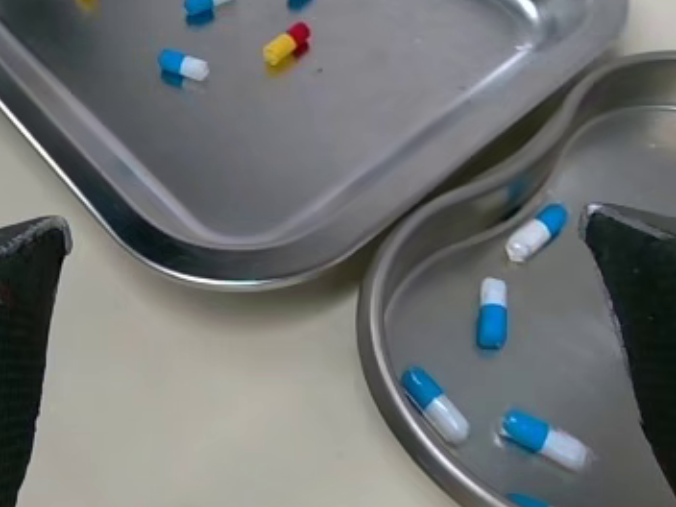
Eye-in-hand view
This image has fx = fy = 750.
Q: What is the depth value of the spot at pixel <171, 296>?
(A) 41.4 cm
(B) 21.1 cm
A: B
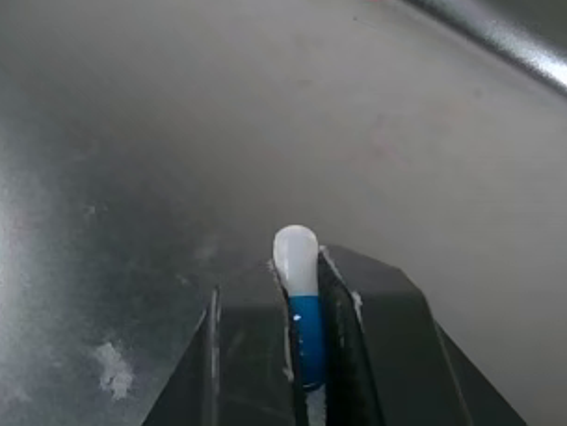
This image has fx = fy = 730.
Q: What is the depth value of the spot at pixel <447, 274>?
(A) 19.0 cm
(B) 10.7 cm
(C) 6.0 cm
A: B
